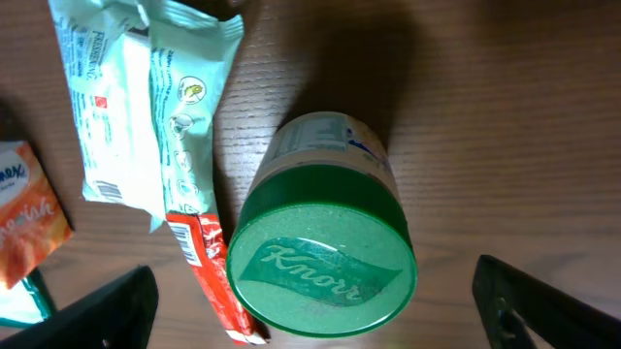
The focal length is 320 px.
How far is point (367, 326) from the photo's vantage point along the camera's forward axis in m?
0.12

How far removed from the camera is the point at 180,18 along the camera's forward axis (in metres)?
0.13

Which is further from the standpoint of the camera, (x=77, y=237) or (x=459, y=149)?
(x=77, y=237)

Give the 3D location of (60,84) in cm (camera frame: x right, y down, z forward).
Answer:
(-13.5, -4.8, 17.0)

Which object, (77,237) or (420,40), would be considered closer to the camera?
(420,40)

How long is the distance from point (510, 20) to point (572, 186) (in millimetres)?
102

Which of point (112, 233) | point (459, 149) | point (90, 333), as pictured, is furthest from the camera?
point (112, 233)

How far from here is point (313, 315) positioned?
11.5cm

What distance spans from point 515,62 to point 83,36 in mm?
189

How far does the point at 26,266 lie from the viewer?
191 millimetres

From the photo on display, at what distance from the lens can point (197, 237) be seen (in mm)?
185

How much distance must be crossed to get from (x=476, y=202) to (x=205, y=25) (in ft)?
0.56

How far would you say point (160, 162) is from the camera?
155 mm

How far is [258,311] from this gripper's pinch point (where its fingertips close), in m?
0.03

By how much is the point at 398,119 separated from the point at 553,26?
7.6 centimetres

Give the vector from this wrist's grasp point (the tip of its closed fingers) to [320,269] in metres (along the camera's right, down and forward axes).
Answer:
(0.005, -0.003, 0.010)

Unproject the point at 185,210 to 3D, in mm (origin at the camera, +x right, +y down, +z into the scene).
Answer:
(-68, 21, 176)

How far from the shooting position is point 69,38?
0.13 meters

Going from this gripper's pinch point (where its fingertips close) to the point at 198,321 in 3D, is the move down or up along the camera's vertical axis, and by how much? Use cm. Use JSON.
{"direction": "down", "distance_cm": 9.0}

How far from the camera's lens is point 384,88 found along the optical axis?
156 mm

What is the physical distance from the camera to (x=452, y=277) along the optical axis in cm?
21.4

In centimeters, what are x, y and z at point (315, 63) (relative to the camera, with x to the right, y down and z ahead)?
(0.4, -5.3, 15.3)

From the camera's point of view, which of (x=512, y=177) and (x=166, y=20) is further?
(x=512, y=177)

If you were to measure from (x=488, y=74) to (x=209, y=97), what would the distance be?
0.13 meters

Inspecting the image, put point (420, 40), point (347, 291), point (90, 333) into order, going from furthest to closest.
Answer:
1. point (420, 40)
2. point (347, 291)
3. point (90, 333)

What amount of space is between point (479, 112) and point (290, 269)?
0.12m

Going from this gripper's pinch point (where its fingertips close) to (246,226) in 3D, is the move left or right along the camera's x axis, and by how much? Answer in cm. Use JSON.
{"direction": "left", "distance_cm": 1.9}
